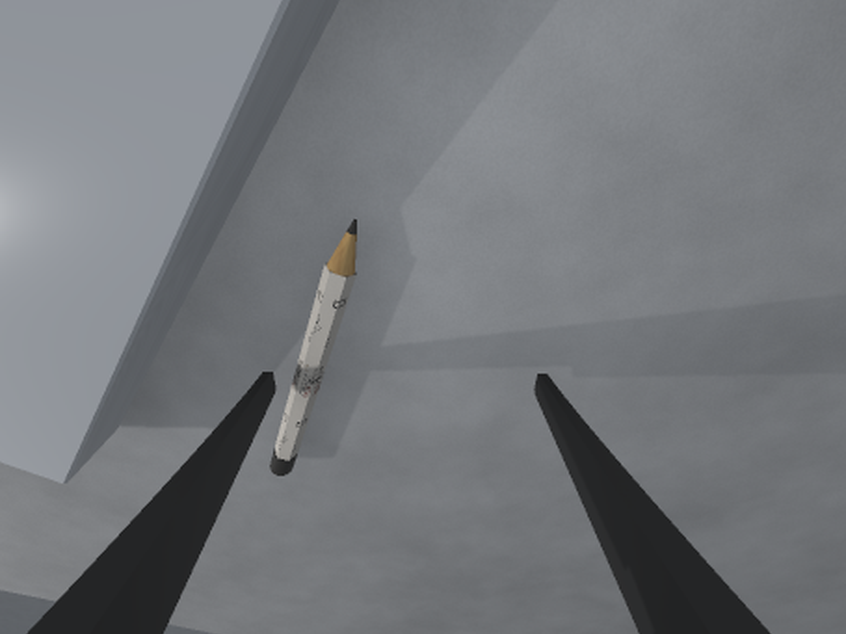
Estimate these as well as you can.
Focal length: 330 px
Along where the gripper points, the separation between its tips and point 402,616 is 2.7 cm.
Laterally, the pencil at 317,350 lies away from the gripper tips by 3.0 cm left.
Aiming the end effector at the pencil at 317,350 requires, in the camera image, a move up.
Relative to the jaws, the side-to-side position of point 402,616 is 0.4 cm left.
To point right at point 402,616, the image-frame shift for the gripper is down.
